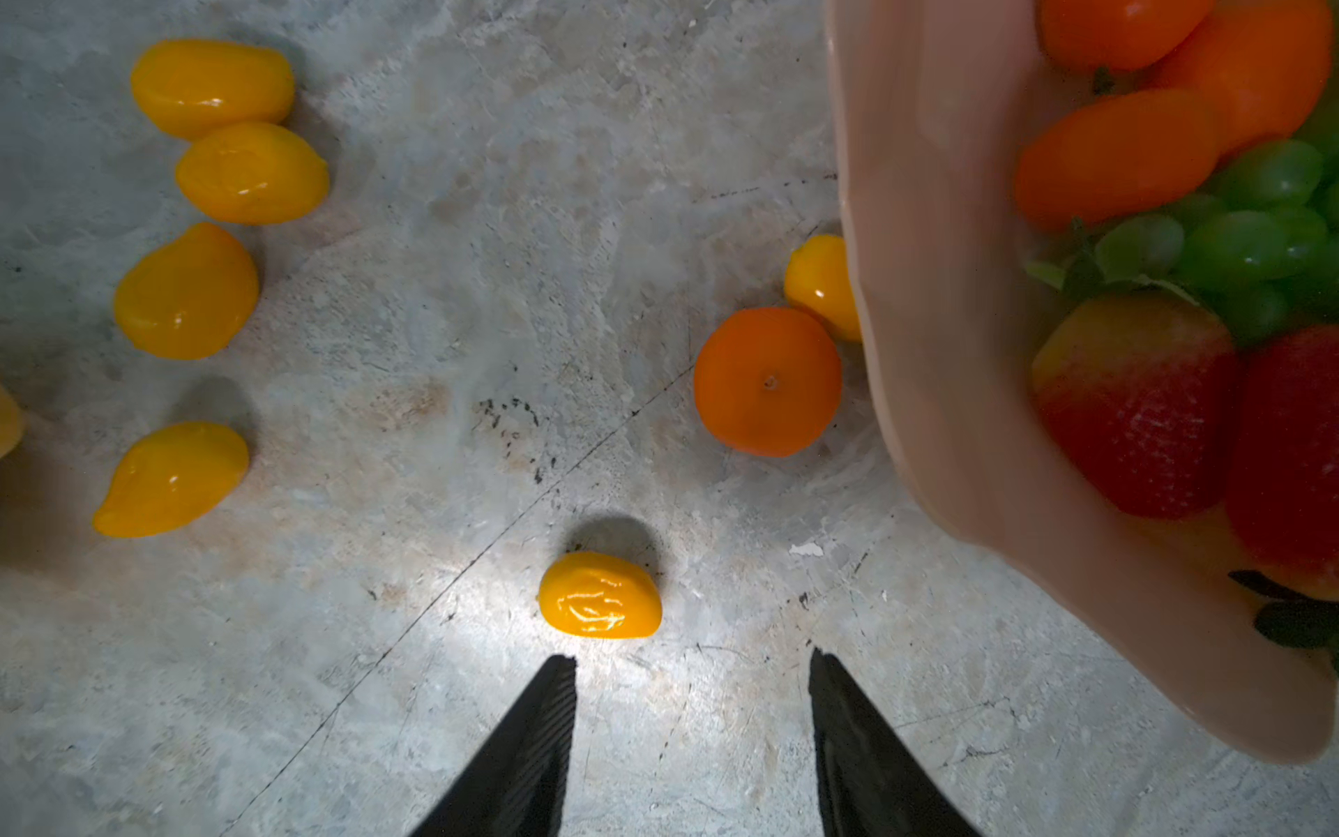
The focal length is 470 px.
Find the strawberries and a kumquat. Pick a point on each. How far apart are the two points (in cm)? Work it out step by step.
Strawberries: pixel (1134, 413), depth: about 11.8 cm
Kumquat: pixel (600, 595), depth: about 14.1 cm
Gap across the image: about 14.7 cm
Depth gap = 14.1 - 11.8 = 2.3 cm
Distance = sqrt(gap across the image^2 + depth gap^2) = sqrt(14.7^2 + 2.3^2) = 14.9 cm
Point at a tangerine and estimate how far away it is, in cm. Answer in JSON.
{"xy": [768, 382], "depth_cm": 13.0}
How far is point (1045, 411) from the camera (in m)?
0.135
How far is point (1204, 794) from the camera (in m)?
0.174
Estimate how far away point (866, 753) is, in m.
0.069
